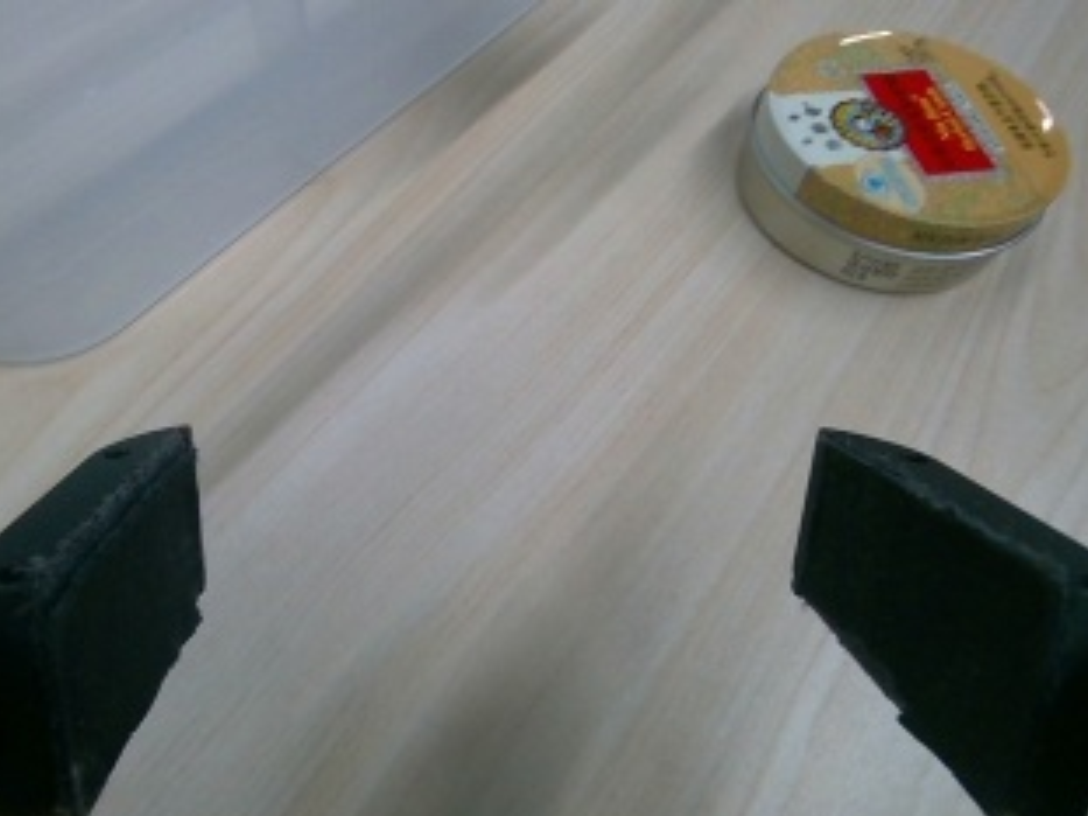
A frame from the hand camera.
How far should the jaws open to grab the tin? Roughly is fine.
The span of the tin from edge to edge is 7cm.

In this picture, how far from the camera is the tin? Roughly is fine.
The distance between the lens and the tin is 17cm.

